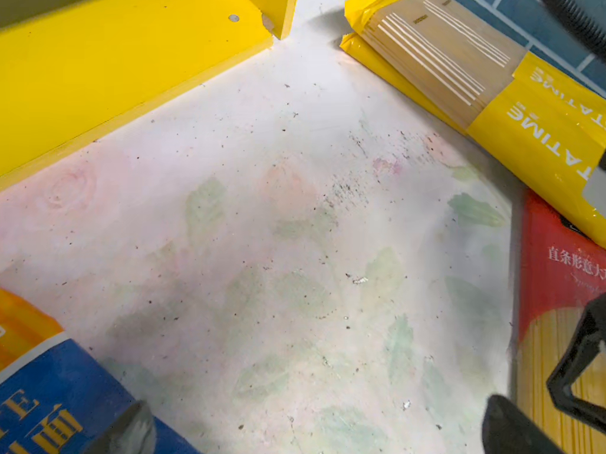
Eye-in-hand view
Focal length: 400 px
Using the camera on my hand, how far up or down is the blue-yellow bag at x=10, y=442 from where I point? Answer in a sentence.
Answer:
Go 6.5 cm down.
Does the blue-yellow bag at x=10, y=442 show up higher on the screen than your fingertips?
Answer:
No.
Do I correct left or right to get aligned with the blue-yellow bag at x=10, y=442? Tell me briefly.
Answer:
Left for the blue-yellow bag at x=10, y=442.
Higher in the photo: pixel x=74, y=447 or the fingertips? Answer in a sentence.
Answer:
In the photo, the fingertips appear higher than pixel x=74, y=447.
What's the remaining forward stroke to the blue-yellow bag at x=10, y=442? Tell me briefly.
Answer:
3.7 cm forward.
